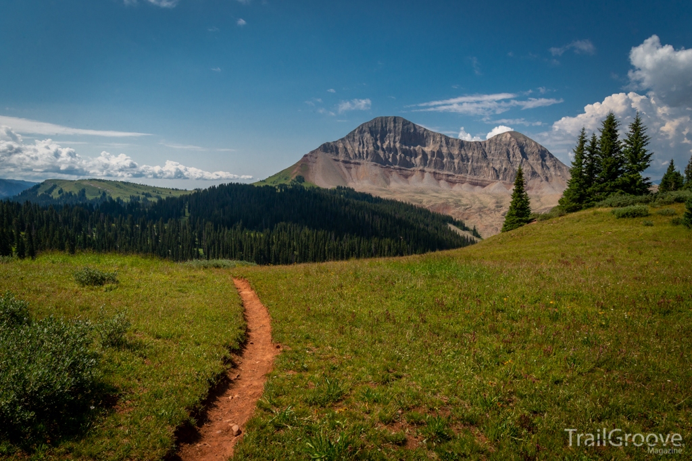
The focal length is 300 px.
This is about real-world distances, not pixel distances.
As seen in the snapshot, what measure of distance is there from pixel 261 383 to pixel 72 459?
15.6 feet

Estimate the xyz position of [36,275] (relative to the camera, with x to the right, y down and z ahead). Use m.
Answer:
(-15.49, 2.23, 14.76)

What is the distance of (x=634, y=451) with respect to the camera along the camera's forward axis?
630 cm

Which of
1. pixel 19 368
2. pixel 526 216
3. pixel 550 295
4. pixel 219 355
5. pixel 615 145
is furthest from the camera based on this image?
pixel 526 216

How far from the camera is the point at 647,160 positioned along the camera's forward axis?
47.8 meters

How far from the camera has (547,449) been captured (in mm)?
6441

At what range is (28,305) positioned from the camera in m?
10.1

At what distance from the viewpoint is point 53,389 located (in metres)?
6.09

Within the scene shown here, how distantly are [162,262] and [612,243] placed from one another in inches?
1616

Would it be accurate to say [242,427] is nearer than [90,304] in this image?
Yes

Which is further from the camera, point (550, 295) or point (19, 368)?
point (550, 295)

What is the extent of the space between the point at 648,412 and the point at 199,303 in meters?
16.7

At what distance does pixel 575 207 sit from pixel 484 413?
2451 inches

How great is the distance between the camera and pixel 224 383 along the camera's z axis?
9.55 m

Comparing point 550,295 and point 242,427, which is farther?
point 550,295

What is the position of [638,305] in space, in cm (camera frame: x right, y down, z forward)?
(1277, 327, 1287)

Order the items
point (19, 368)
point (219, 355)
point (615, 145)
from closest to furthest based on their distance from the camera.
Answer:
point (19, 368) → point (219, 355) → point (615, 145)

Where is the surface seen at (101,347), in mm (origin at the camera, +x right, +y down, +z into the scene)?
(-7541, 3630, 9109)

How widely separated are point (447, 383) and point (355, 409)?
300cm

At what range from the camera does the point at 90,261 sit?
2067cm

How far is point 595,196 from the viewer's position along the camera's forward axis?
52.6 metres

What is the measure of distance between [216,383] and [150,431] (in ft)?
8.32

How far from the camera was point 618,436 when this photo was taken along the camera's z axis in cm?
671
